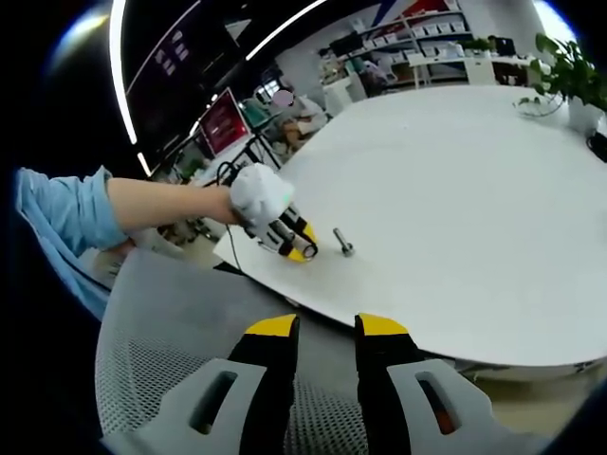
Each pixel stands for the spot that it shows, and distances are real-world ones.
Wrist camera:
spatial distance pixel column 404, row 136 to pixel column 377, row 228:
36.2 cm.
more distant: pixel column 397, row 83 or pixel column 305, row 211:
Pixel column 397, row 83.
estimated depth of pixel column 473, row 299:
18.1 cm.
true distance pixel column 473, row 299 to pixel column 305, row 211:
40.1 cm.
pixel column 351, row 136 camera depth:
71.0 cm.
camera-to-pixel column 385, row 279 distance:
27.1 cm.
